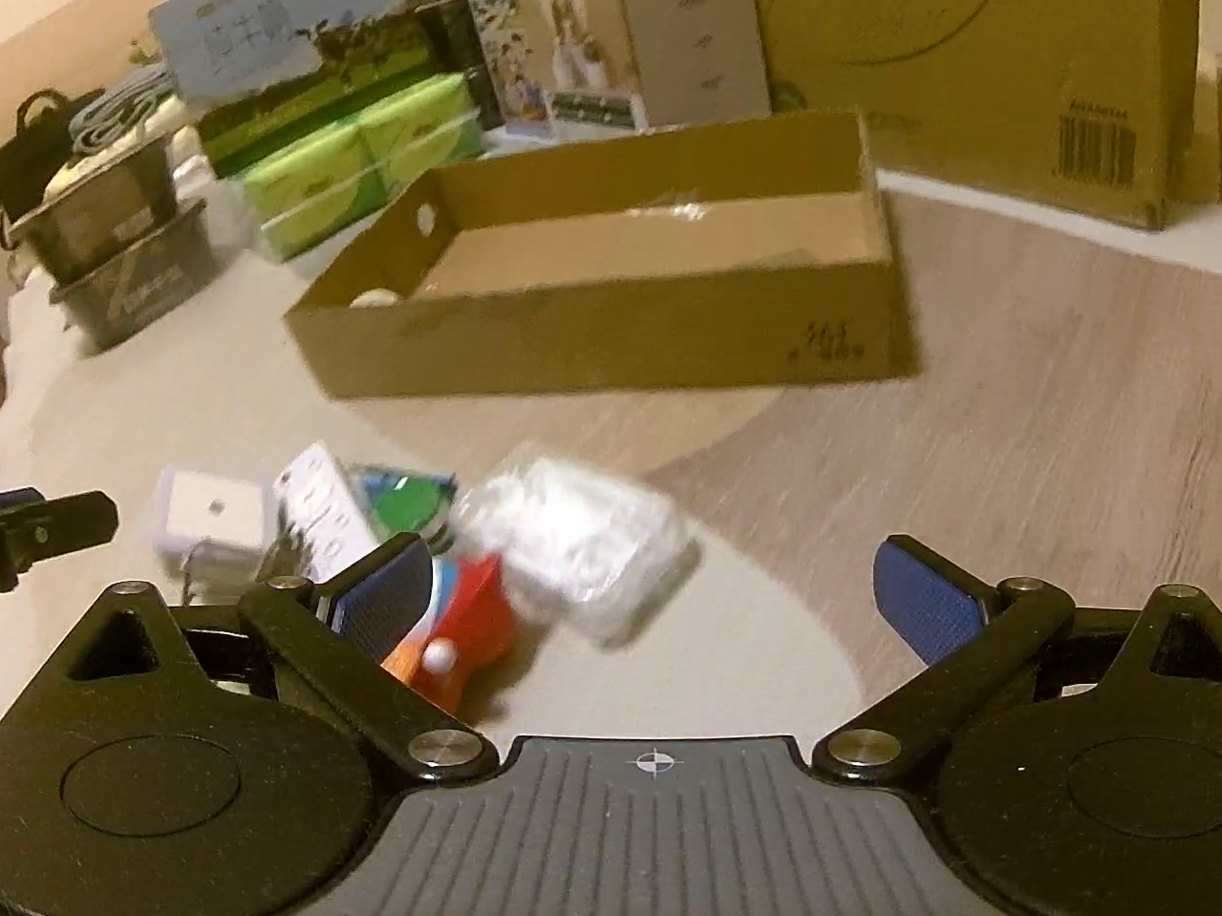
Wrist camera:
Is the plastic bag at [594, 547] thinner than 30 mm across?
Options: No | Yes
No
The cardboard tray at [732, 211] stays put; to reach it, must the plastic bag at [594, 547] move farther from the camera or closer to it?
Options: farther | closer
farther
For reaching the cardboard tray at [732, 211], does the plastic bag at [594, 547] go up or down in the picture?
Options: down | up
up
